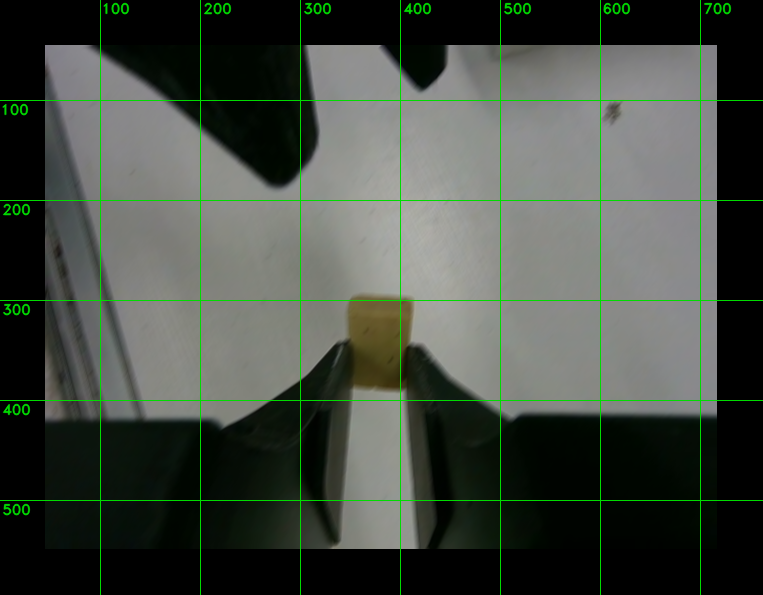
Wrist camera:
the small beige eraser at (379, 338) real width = 20 millimeters
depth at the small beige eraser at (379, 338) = 141 millimeters
